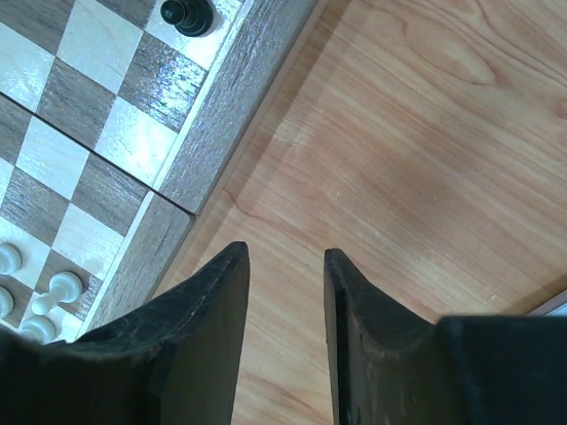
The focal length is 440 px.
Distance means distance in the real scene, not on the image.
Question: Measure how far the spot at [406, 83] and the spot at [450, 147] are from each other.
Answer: 3.4 centimeters.

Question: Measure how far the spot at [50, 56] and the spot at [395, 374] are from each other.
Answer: 19.7 centimeters.

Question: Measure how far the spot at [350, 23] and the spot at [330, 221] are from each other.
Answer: 9.0 centimeters.

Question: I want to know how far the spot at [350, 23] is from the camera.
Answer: 18.3 centimeters.

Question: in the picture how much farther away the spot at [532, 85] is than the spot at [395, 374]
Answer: 12.8 centimeters.

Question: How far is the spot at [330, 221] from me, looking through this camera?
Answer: 21.5 centimeters.

